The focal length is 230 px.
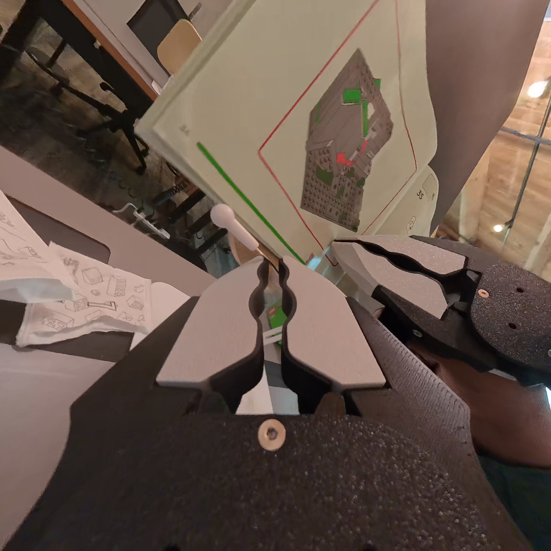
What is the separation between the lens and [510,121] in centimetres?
277.0

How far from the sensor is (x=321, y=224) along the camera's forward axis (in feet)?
0.552

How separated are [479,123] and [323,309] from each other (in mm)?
379

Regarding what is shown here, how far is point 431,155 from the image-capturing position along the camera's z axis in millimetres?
218

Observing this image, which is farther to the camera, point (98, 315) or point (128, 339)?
point (128, 339)

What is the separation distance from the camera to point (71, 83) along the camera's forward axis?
1.811 m

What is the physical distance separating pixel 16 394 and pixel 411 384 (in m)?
0.220

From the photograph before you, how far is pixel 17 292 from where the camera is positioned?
0.142 m

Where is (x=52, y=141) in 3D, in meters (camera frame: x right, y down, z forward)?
(-1.243, -0.747, 1.290)

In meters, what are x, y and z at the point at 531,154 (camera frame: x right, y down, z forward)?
(2.981, -1.410, 2.694)

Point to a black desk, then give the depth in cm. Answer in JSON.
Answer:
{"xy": [111, 68], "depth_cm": 101.1}

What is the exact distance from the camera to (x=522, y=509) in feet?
0.500

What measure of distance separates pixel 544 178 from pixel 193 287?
4325 millimetres

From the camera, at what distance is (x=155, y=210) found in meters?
1.768

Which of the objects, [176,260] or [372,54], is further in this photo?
[176,260]

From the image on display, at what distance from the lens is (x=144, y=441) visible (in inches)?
1.87

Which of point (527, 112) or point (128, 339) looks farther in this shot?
point (527, 112)

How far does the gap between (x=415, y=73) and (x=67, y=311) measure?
0.317m
